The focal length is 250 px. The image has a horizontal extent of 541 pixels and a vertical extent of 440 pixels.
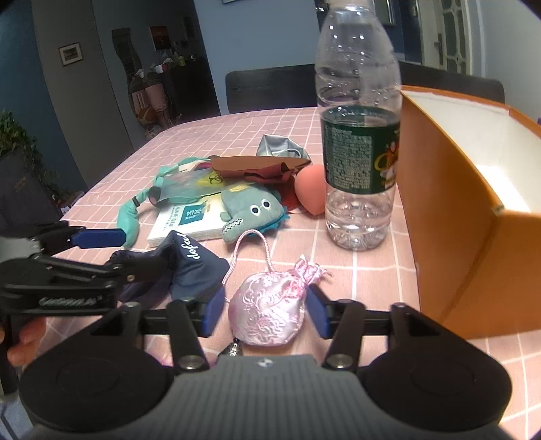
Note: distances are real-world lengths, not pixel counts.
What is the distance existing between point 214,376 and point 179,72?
3.413 m

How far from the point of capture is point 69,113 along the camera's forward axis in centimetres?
158.2

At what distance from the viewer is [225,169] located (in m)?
0.278

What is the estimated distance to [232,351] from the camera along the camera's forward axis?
0.518ft

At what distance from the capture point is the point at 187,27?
2962mm

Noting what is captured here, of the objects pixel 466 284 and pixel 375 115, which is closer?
pixel 466 284

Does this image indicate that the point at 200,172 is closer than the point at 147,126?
Yes

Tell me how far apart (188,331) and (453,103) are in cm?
41.2

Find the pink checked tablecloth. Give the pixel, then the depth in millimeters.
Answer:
(237, 135), 535 millimeters

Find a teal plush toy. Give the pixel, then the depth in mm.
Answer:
[252,213], 245 mm

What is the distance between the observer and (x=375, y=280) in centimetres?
19.4

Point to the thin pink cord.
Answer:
(234, 259)

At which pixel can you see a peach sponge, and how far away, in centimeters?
(309,193), 25.3 centimeters

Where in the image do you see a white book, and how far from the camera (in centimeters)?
(184, 222), 28.0 centimeters

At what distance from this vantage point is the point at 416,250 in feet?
0.648

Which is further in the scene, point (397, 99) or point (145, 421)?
point (397, 99)

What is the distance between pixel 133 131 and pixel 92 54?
1072mm

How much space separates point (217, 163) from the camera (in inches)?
11.70

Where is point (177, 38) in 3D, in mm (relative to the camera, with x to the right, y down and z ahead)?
(-1379, -2843, 2828)

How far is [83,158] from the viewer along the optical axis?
185.0 centimetres

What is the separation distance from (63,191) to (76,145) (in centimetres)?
51.4

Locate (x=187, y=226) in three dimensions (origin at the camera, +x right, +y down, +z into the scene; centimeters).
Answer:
(-9.1, -0.2, 27.1)
